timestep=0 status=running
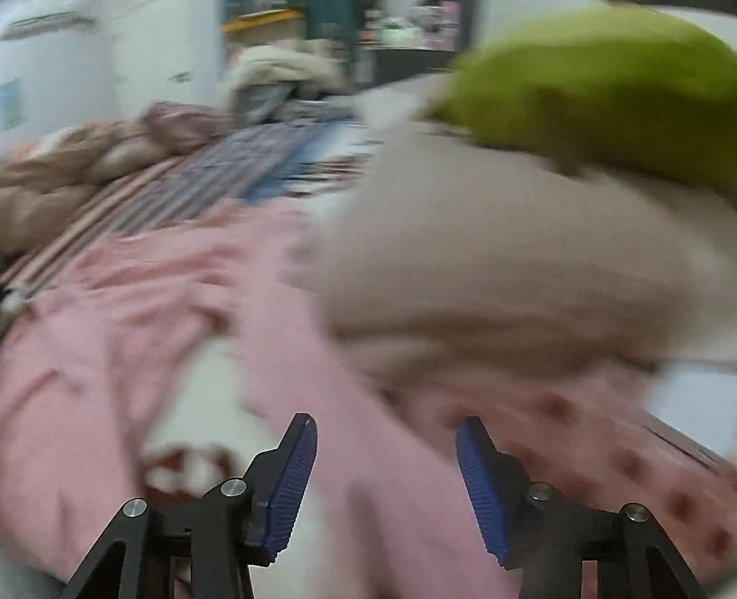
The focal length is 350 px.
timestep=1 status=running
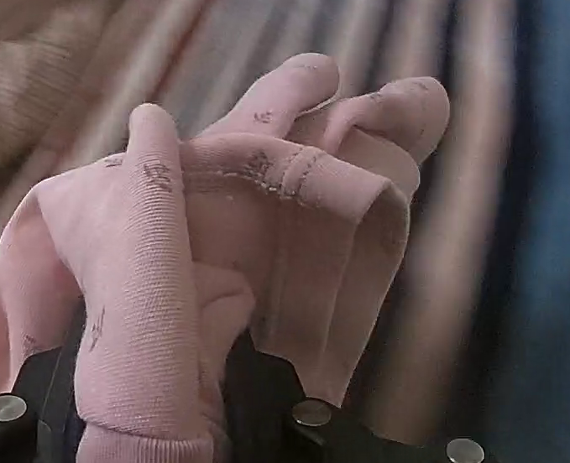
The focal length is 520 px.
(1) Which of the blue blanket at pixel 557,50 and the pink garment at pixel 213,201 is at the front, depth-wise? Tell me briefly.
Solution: The pink garment is closest.
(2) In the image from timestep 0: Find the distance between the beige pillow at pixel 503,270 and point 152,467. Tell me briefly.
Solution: Roughly 0.246 meters.
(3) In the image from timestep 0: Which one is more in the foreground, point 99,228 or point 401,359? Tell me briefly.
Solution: Point 401,359, I think.
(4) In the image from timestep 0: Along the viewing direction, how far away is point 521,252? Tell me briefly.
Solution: Depth: 0.179 meters.
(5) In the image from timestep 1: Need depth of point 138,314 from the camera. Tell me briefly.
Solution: Depth: 0.073 meters.
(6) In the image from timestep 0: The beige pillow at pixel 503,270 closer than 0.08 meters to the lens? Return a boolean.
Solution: false
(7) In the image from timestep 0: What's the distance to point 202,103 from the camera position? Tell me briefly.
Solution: Roughly 2.582 meters.
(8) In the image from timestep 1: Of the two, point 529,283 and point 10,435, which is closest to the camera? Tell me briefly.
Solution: The nearer one is point 10,435.
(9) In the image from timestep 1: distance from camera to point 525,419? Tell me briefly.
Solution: Roughly 0.207 meters.
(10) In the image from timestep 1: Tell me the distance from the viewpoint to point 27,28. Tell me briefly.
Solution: Somewhere near 0.724 meters.
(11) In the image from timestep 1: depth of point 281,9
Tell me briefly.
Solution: I'd say 0.521 meters.
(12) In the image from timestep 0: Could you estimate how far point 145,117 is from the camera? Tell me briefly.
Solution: Close to 0.879 meters.
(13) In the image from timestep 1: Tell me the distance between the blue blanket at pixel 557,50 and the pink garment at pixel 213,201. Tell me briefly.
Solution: My estimate is 0.295 meters.
